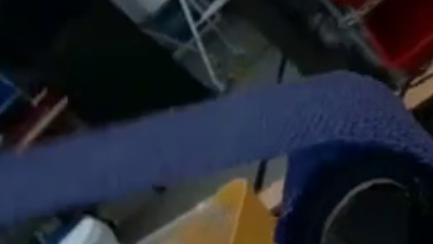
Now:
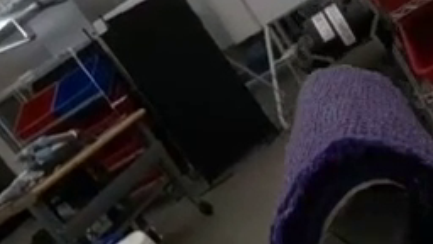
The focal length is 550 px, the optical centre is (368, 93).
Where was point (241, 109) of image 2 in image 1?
[171, 79]
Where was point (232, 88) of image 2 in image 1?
[158, 60]
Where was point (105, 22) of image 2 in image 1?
hidden
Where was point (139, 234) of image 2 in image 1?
[88, 221]
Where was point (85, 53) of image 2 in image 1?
out of view
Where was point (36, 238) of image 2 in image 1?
out of view
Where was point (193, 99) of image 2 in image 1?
[119, 78]
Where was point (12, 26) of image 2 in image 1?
out of view
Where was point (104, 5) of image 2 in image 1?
out of view
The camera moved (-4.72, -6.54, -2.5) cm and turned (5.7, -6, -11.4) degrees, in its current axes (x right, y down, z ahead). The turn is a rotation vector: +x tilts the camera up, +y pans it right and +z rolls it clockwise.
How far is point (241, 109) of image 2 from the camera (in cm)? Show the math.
Match in image 1: (171, 79)
Lens distortion: small
With the camera's turn undone = (171, 79) rotated by (-5.7, 6, 11.4) degrees = (235, 101)
Shift in y = 101 - 109 = -8 px, too small to triangulate
Depth ~ 485.7 cm
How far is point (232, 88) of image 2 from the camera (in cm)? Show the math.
Match in image 1: (158, 60)
Lens distortion: small
With the camera's turn undone = (158, 60) rotated by (-5.7, 6, 11.4) degrees = (227, 81)
Shift in y = 81 - 88 = -7 px, too small to triangulate
Depth ~ 484.7 cm
